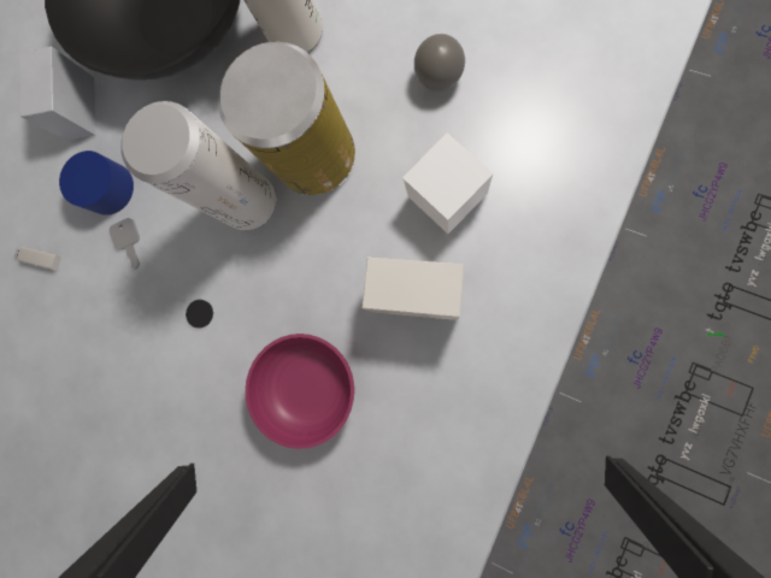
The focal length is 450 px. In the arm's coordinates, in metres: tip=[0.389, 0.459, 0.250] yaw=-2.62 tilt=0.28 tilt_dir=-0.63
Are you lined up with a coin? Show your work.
Coin: at (199, 313)
Going straight down, the gripper lands at: (431, 380)
Error right in the picture ≈ -0.204 m
Error up in the picture ≈ 0.060 m
Picture right, in the arm's axes = (cos(yaw), sin(yaw)) = (cos(-2.62), sin(-2.62)) = (-0.867, -0.498)
Picture up, in the arm's axes = (-sin(yaw), cos(yaw)) = (0.498, -0.867)
Move = error right × picture right + error up × picture up = -0.204 × (-0.867, -0.498) + 0.060 × (0.498, -0.867) = (0.207, 0.050) m
New position = tip + move = (0.389, 0.459) + (0.207, 0.050) = (0.596, 0.509) m
Distance to move = √(0.207² + 0.050²) = 0.213 m
Lined up (within 0.02 m)? 0.213 ≥ 0.02, so no
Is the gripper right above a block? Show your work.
Block: at (413, 288)
Going straight down, the gripper lands at: (431, 380)
Error right in the picture ≈ -0.009 m
Error up in the picture ≈ 0.071 m
Picture right, in the arm's axes = (cos(yaw), sin(yaw)) = (cos(-2.62), sin(-2.62)) = (-0.867, -0.498)
Picture up, in the arm's axes = (-sin(yaw), cos(yaw)) = (0.498, -0.867)
Move = error right × picture right + error up × picture up = -0.009 × (-0.867, -0.498) + 0.071 × (0.498, -0.867) = (0.043, -0.057) m
New position = tip + move = (0.389, 0.459) + (0.043, -0.057) = (0.432, 0.402) m
Distance to move = √(0.043² + (-0.057)²) = 0.071 m
Lined up (within 0.02 m)? 0.071 ≥ 0.02, so no
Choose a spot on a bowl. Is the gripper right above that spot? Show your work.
Bowl: at (299, 390)
Going straight down, the gripper lands at: (431, 380)
Error right in the picture ≈ -0.112 m
Error up in the picture ≈ -0.007 m
Picture right, in the arm's axes = (cos(yaw), sin(yaw)) = (cos(-2.62), sin(-2.62)) = (-0.867, -0.498)
Picture up, in the arm's axes = (-sin(yaw), cos(yaw)) = (0.498, -0.867)
Move = error right × picture right + error up × picture up = -0.112 × (-0.867, -0.498) + (-0.007) × (0.498, -0.867) = (0.094, 0.062) m
New position = tip + move = (0.389, 0.459) + (0.094, 0.062) = (0.483, 0.521) m
Distance to move = √(0.094² + 0.062²) = 0.113 m
Lined up (within 0.02 m)? 0.113 ≥ 0.02, so no
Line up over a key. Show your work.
Key: at (125, 239)
Going straight down, the gripper lands at: (431, 380)
Error right in the picture ≈ -0.279 m
Error up in the picture ≈ 0.131 m
Picture right, in the arm's axes = (cos(yaw), sin(yaw)) = (cos(-2.62), sin(-2.62)) = (-0.867, -0.498)
Picture up, in the arm's axes = (-sin(yaw), cos(yaw)) = (0.498, -0.867)
Move = error right × picture right + error up × picture up = -0.279 × (-0.867, -0.498) + 0.131 × (0.498, -0.867) = (0.307, 0.025) m
New position = tip + move = (0.389, 0.459) + (0.307, 0.025) = (0.696, 0.484) m
Distance to move = √(0.307² + 0.025²) = 0.308 m
Lined up before moving (within 0.02 m)? 0.308 ≥ 0.02, so no
